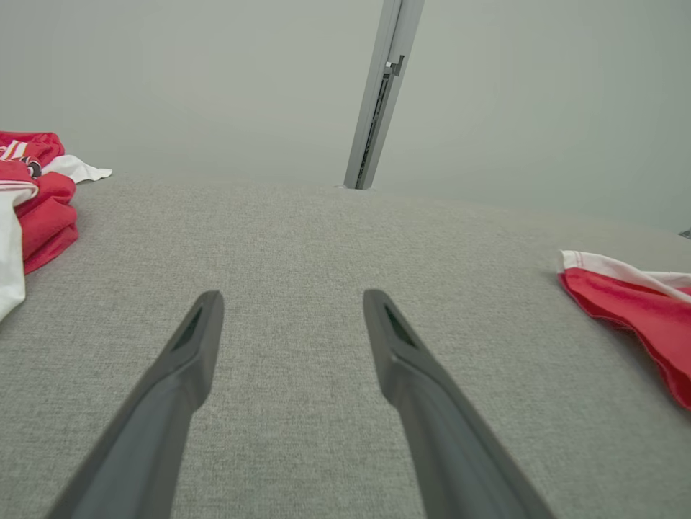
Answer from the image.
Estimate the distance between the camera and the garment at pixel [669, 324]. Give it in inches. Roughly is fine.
11 inches
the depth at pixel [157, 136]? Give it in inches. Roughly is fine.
25 inches
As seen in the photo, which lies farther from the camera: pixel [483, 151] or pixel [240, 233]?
Pixel [483, 151]
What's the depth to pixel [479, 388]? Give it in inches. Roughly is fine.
9 inches
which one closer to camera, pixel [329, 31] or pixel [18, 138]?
Pixel [18, 138]
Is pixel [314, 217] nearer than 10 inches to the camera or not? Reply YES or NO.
NO
